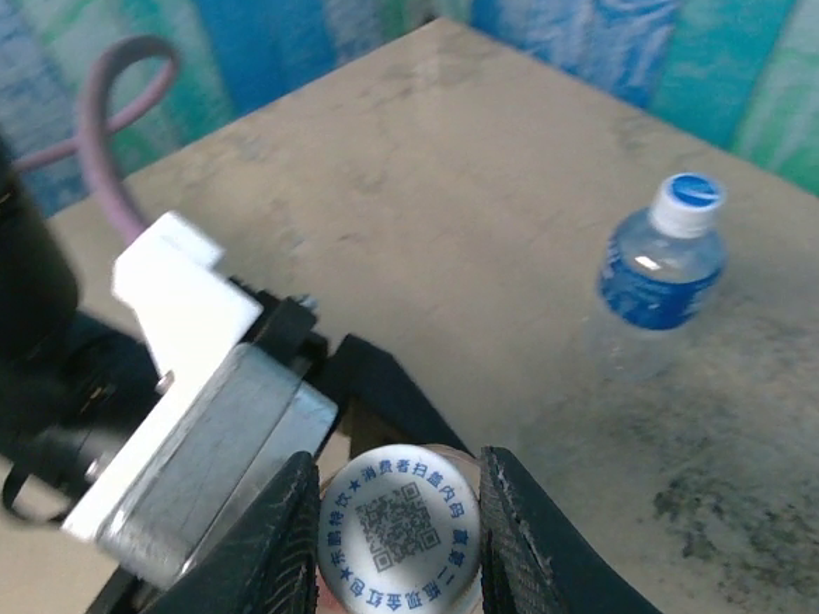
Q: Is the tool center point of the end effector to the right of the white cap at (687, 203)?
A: no
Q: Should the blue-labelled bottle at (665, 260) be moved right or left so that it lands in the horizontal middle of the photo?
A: left
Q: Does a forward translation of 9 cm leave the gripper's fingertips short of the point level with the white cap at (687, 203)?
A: yes
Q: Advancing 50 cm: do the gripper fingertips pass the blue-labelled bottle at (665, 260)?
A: yes
